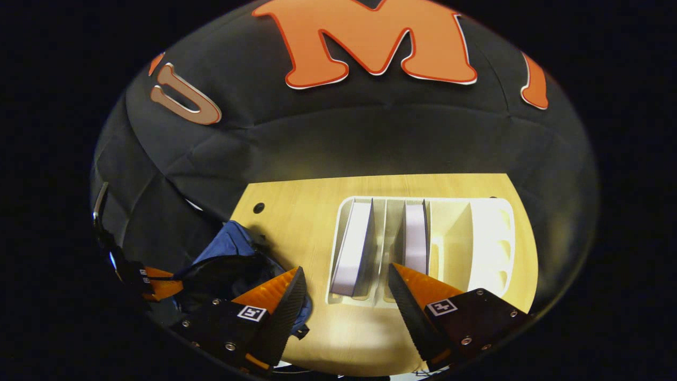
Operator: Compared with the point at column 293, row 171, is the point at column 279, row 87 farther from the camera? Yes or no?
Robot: no
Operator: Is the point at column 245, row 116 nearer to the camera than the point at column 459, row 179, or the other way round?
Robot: point at column 245, row 116
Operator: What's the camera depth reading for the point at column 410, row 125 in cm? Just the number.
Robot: 33.3
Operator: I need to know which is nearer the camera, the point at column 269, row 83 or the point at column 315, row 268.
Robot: point at column 269, row 83
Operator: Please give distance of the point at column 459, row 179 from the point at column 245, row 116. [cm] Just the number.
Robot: 67.2
